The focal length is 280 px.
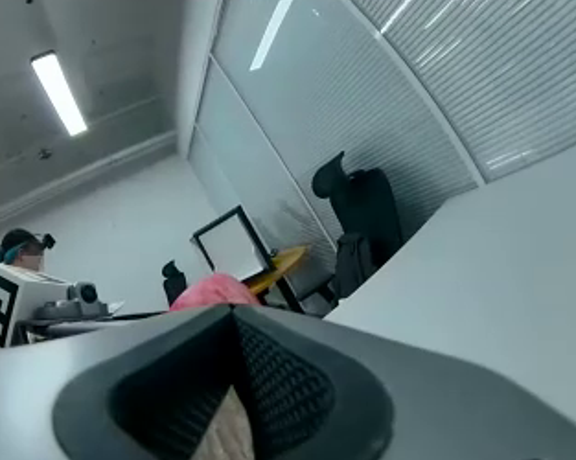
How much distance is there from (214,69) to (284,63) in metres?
0.95

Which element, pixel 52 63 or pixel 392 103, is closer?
pixel 392 103

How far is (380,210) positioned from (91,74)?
3.78 meters

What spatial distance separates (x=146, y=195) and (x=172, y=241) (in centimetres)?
84.3

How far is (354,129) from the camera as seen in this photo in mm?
1334

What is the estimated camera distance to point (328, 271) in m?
2.31

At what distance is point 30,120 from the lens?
2660 millimetres

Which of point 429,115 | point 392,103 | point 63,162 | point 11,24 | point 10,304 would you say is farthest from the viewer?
point 63,162

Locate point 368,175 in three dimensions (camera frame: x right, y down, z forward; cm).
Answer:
(36.7, -23.4, 123.0)

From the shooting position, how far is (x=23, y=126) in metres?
2.65

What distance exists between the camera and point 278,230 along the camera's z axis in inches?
105.53

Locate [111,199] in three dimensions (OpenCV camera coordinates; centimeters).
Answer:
(-270.5, -38.6, 373.8)

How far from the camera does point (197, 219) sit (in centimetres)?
409.9

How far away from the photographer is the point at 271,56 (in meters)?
1.48

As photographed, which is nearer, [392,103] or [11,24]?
[392,103]

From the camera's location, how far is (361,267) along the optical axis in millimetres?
1322

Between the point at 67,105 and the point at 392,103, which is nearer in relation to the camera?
the point at 392,103

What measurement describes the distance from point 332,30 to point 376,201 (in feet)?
2.65

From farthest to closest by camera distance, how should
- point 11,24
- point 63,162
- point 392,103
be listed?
point 63,162, point 11,24, point 392,103

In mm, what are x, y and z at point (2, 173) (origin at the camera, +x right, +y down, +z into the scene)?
(-4242, -637, 2817)

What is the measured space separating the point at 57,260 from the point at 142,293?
1.40 m

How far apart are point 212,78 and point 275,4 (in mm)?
1152

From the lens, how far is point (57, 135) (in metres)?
3.22
